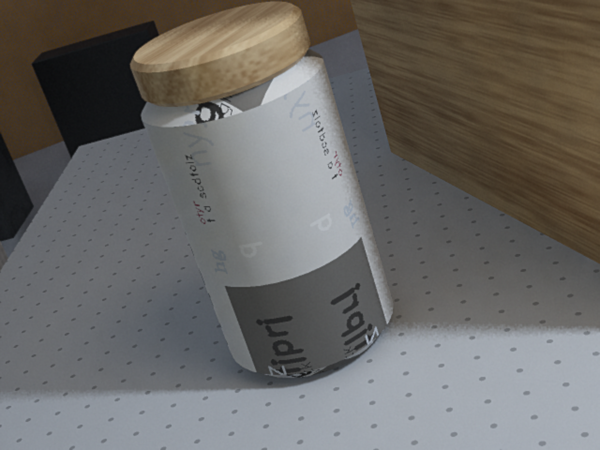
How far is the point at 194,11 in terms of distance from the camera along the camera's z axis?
12.757ft

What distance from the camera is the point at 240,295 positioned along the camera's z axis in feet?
1.118

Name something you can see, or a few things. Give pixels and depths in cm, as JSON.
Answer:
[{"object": "jar", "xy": [265, 187], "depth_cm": 31.9}]

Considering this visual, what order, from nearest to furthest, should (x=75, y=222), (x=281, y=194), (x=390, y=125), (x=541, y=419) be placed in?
(x=541, y=419), (x=281, y=194), (x=390, y=125), (x=75, y=222)

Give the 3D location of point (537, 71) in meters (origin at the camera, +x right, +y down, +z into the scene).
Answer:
(0.086, -0.056, 0.353)

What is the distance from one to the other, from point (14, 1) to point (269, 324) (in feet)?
11.814

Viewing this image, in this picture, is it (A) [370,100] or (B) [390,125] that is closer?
(B) [390,125]

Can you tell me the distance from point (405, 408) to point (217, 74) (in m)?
0.126

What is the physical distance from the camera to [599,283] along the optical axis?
357mm

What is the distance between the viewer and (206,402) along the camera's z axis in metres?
0.361

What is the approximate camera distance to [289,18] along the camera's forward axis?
31.7 centimetres

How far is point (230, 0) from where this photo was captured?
154.23 inches

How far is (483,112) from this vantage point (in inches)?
15.97

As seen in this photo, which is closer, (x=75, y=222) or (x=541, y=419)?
(x=541, y=419)

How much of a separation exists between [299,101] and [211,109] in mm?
29

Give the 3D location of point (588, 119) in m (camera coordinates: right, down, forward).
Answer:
(0.100, -0.036, 0.335)

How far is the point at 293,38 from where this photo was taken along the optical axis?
0.316 metres

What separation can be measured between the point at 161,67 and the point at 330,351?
116 mm
